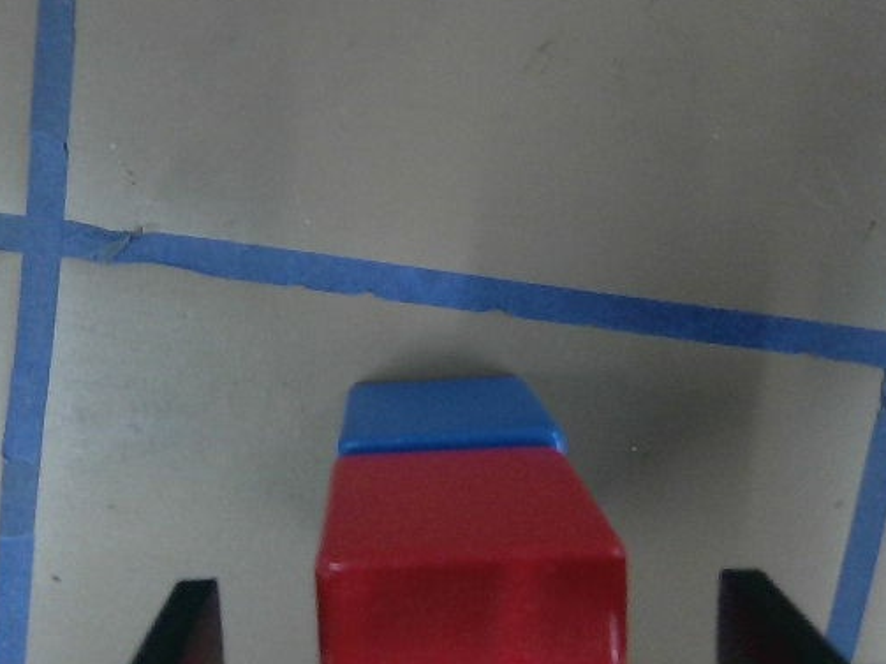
sideways move to the blue block located at [476, 413] (inches; count right as positive) = 0.2
fingertip distance (the red block located at [472, 566]) (inches) = 1.4
axial distance tip to the blue block located at [476, 413] (inches) = 1.4
